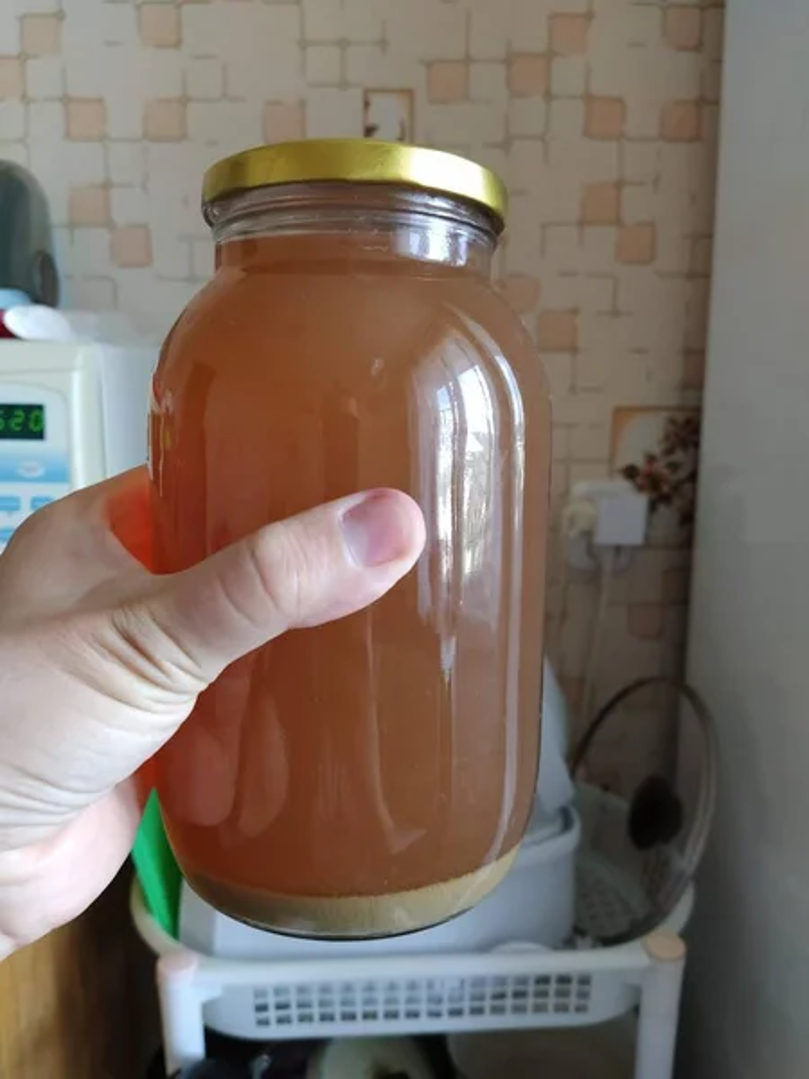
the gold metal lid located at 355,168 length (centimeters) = 8
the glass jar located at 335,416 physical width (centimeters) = 11
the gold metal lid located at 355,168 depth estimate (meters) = 0.42
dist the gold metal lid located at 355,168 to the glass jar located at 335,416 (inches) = 3
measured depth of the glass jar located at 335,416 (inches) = 16
